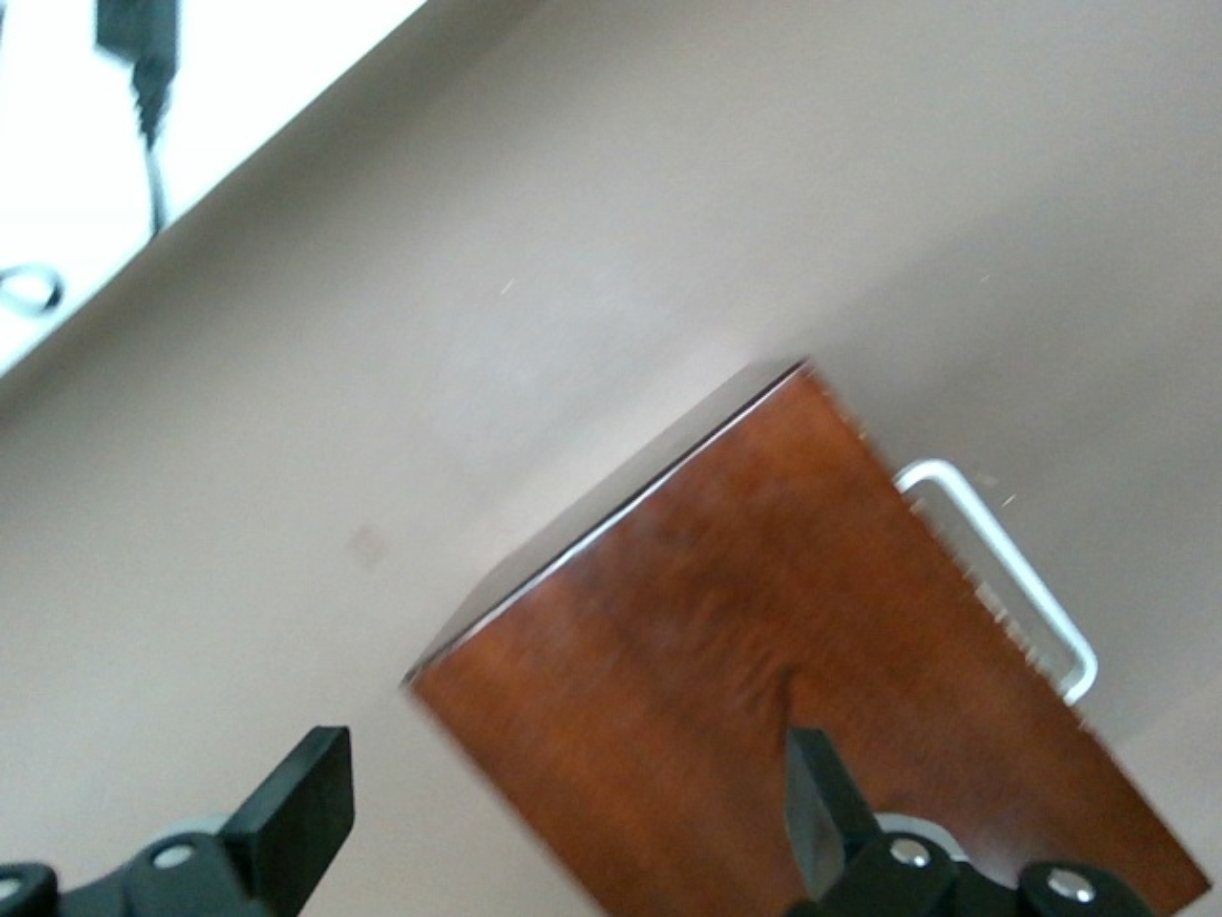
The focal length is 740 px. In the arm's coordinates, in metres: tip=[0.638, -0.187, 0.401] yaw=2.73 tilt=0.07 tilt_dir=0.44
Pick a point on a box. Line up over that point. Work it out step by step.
Box: pixel (764, 671)
Where the gripper would land: (614, 538)
Offset right in the picture ≈ 0.073 m
Offset up in the picture ≈ -0.069 m
Picture right, in the arm's axes = (cos(yaw), sin(yaw)) = (cos(2.73), sin(2.73)) = (-0.916, 0.400)
Picture up, in the arm's axes = (-sin(yaw), cos(yaw)) = (-0.400, -0.916)
Move = offset right × picture right + offset up × picture up = 0.073 × (-0.916, 0.400) + (-0.069) × (-0.400, -0.916) = (-0.039, 0.092) m
Target = tip + move = (0.638, -0.187) + (-0.039, 0.092) = (0.599, -0.095) m
Distance to move = √((-0.039)² + 0.092²) = 0.100 m
Already lined up (within 0.02 m)? 0.100 ≥ 0.02, so no
